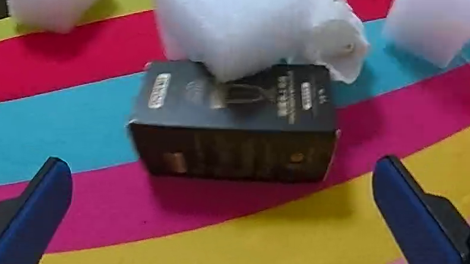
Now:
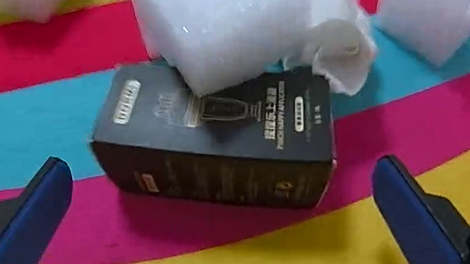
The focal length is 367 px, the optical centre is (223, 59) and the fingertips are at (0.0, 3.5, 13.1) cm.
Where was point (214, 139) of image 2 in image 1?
[237, 117]
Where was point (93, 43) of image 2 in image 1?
[113, 50]
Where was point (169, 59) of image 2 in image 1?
[192, 56]
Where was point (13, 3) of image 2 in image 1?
[35, 15]
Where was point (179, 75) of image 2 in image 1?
[204, 67]
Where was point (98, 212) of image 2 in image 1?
[128, 195]
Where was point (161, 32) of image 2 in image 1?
[185, 34]
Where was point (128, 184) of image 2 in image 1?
[157, 166]
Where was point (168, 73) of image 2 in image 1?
[193, 67]
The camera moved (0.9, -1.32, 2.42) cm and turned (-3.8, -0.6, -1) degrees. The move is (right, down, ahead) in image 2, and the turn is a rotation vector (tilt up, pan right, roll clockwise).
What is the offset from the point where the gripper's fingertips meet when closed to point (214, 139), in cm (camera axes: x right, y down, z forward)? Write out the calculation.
Match in image 1: (237, 117)
Lens distortion: small
Corrected for the turn = (237, 117) rotated by (3.8, 0.6, 1) degrees = (240, 93)
Shift in y = 93 - 139 = -46 px
Pixels from centre = 93 - 59 = 34 px
Depth = (focal length * move down - pixels from centre * move ahead) / shift = (367 * (-1.32) - 34 * 2.42) / (-46) = (-484.44 - 82.28) / (-46) = -566.72 / (-46) = 12.3 cm
Right of the camera = (x - centre x) * depth / focal length = (214 - 223) * 12.3 / 367 = -0.3 cm
Down from the camera = (y - centre y) * depth / focal length = (139 - 59) * 12.3 / 367 = 2.7 cm
Offset = (right, down, depth) - fingertips = (-0.3, 2.7, 12.3) - (0.0, 3.5, 13.1) = (-0.3, -0.8, -0.8) cm
Between the fingers? yes
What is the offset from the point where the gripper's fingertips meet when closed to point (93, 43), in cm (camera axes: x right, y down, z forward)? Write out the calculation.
Match in image 1: (113, 50)
Lens distortion: too large to triangulate
Depth ≈ 21.4 cm
Right of the camera ≈ -7.9 cm
Down from the camera ≈ -1.0 cm
Offset = (right, down, depth) - fingertips = (-7.9, -1.0, 21.4) - (0.0, 3.5, 13.1) = (-7.9, -4.5, 8.3) cm
Between the fingers? no
